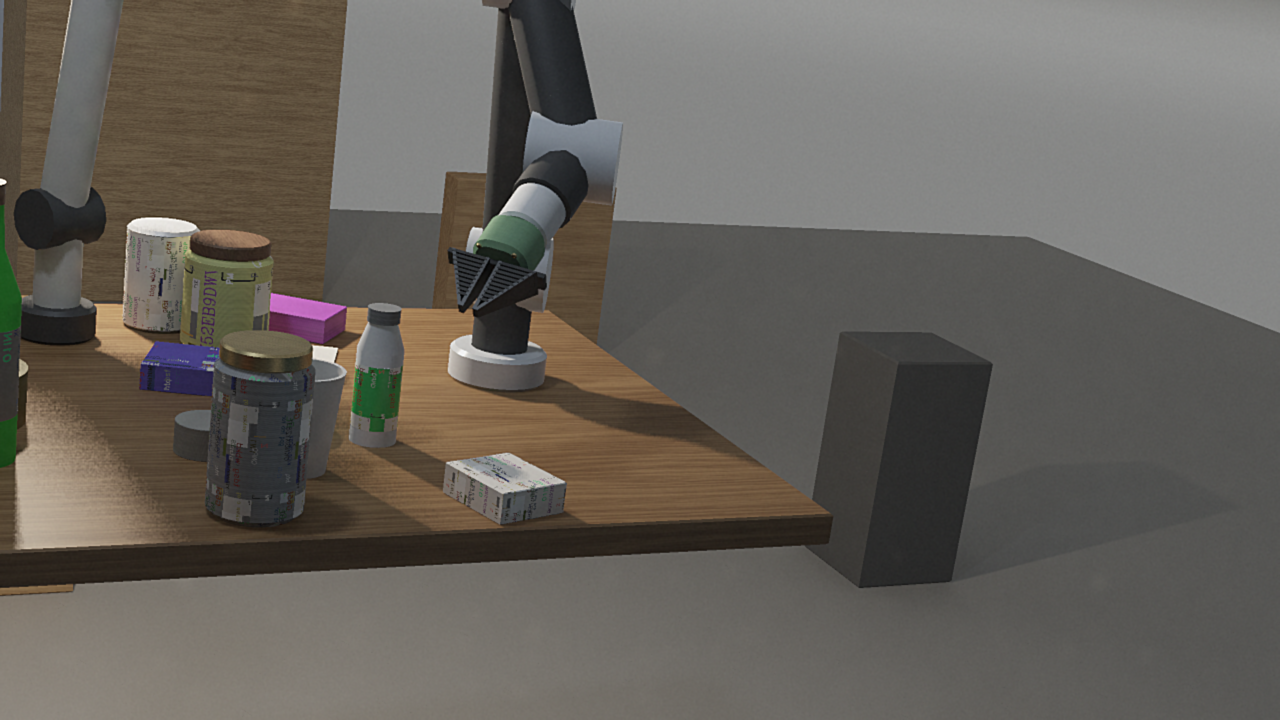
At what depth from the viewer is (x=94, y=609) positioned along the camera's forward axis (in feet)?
9.582

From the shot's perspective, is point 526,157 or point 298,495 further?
point 526,157

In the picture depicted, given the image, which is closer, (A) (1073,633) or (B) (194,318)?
(B) (194,318)

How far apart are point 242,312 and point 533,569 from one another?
64.00 inches

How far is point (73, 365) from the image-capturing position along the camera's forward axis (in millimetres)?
1705

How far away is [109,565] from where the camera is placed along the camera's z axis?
4.279 ft

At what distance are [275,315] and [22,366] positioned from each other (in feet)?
1.293

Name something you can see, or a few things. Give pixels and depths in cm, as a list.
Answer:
- box (179, 369): 165.7 cm
- jar (260, 428): 134.3 cm

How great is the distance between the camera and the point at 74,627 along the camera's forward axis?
9.342 feet

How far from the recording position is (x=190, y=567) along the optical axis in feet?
4.369

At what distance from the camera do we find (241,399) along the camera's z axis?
133.8 cm

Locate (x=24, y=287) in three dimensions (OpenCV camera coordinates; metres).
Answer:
(-1.629, -0.192, 4.636)

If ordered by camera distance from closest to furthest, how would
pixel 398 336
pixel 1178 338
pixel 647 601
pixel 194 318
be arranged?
pixel 398 336 < pixel 194 318 < pixel 647 601 < pixel 1178 338

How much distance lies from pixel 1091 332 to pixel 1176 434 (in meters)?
1.158

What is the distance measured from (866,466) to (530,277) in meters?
2.015

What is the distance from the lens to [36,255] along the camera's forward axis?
175.4 centimetres

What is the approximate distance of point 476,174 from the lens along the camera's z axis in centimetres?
454.1

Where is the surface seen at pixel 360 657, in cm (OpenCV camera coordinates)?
(-45.9, 48.9, 287.8)
